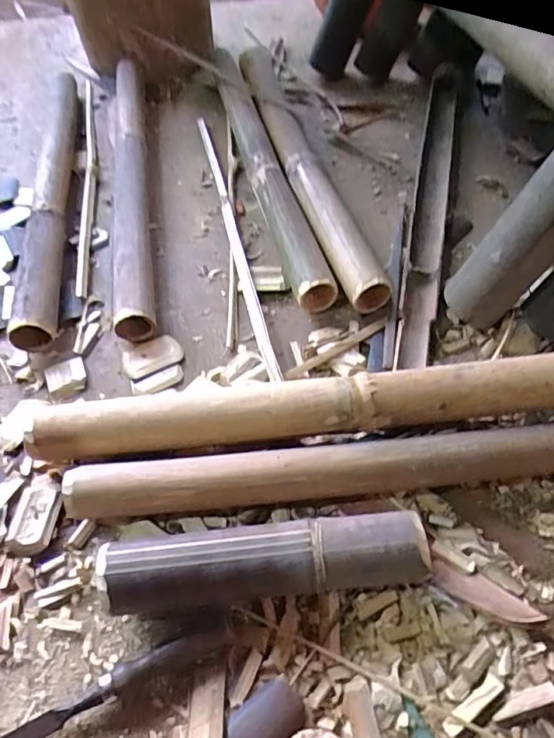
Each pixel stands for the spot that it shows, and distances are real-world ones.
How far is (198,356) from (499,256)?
34.6 centimetres

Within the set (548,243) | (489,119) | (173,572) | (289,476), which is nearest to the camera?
(173,572)

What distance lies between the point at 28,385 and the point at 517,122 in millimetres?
806

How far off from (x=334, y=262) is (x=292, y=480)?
0.932 feet

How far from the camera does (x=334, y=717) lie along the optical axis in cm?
40.8

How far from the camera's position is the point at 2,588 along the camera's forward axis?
0.476 m

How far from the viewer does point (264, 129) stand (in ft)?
2.586

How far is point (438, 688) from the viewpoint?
41.6 cm

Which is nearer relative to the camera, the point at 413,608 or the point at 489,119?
the point at 413,608

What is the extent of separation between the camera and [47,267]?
2.265 ft

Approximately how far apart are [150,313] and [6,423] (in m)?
0.197

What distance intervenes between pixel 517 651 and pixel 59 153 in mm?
868

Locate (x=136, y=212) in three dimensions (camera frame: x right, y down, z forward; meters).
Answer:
(-0.195, -0.218, 0.745)

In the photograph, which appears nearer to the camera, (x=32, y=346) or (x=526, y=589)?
(x=526, y=589)

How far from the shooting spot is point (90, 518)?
1.595 feet

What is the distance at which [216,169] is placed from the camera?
81.5 cm

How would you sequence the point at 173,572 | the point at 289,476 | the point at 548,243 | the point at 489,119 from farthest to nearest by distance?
the point at 489,119, the point at 548,243, the point at 289,476, the point at 173,572

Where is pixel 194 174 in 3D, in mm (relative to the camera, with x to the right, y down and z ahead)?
(-127, -299, 820)

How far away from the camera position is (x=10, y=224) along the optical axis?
2.582 ft

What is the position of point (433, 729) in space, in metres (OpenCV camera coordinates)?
(0.118, 0.271, 0.402)

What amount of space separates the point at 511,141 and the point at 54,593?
2.774ft

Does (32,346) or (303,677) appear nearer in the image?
(303,677)

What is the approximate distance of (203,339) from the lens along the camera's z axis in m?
0.645
